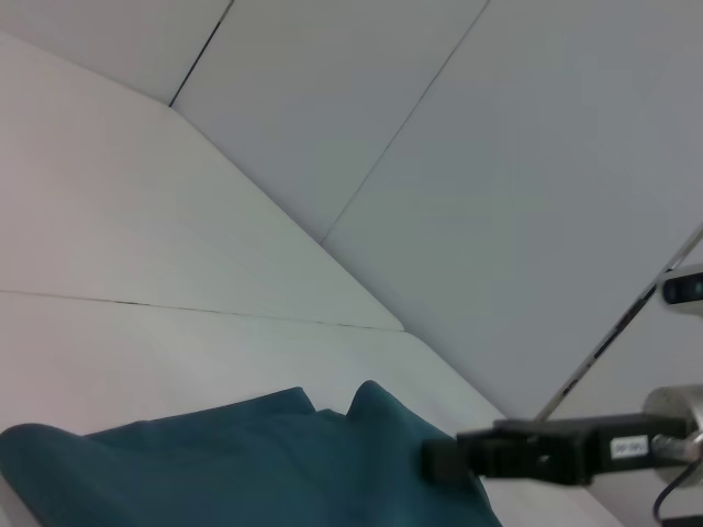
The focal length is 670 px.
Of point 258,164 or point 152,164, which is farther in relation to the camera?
point 258,164

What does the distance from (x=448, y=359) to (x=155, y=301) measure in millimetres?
454

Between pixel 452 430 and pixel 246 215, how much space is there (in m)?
0.380

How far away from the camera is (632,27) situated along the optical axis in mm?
768

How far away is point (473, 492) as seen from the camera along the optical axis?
0.442 m

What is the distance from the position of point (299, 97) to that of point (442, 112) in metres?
0.238

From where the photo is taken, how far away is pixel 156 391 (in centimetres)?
39.5

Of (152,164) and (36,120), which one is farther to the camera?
(152,164)

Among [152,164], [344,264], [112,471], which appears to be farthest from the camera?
[344,264]

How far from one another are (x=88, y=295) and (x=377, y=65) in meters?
0.626

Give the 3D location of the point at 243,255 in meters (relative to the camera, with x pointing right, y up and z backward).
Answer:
(-0.107, 0.014, -0.707)

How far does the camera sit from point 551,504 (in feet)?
2.095

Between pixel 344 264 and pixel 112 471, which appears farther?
pixel 344 264

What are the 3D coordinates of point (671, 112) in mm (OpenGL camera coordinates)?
(356, 170, -735)

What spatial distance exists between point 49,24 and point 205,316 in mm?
609

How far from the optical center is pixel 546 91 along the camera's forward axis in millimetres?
813

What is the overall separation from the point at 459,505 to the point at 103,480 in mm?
236

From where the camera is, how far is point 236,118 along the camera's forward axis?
1.068 metres

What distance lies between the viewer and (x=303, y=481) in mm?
402

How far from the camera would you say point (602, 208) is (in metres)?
0.764

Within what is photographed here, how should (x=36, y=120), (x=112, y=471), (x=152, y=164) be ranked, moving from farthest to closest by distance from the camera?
(x=152, y=164), (x=36, y=120), (x=112, y=471)

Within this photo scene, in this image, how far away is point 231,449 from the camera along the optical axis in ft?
1.272

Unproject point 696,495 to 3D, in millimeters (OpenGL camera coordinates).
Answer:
(364, -235, -696)
